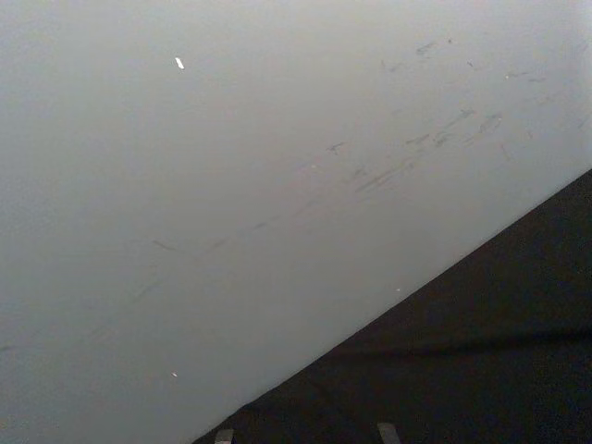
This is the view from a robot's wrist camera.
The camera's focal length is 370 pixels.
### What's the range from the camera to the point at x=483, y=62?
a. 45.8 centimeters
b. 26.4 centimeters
a. 45.8 centimeters

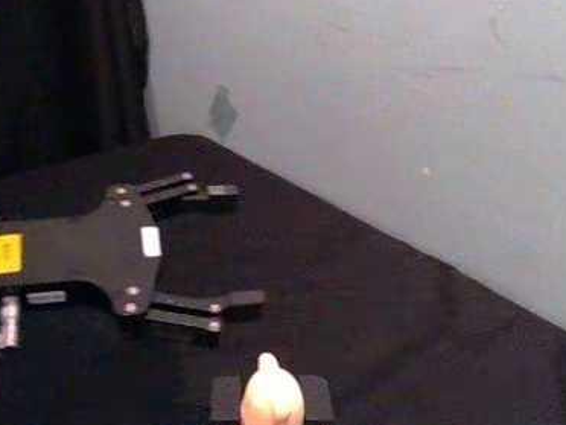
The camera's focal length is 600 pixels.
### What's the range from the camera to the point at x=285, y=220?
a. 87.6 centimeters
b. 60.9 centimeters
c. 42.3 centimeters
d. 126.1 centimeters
b. 60.9 centimeters

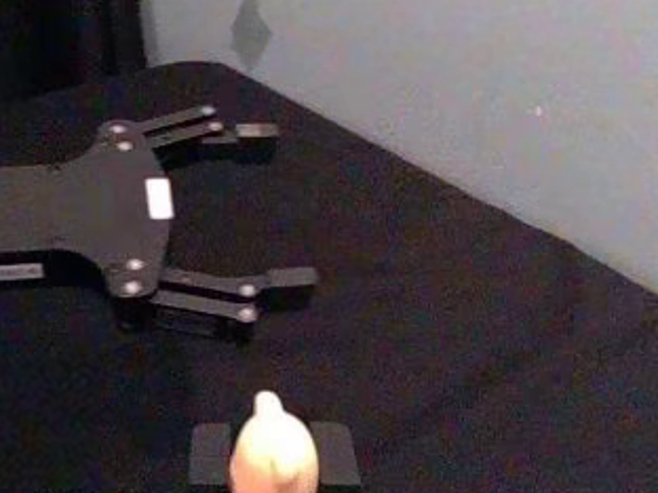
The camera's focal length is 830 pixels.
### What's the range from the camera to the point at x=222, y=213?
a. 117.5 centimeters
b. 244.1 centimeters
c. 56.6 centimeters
c. 56.6 centimeters

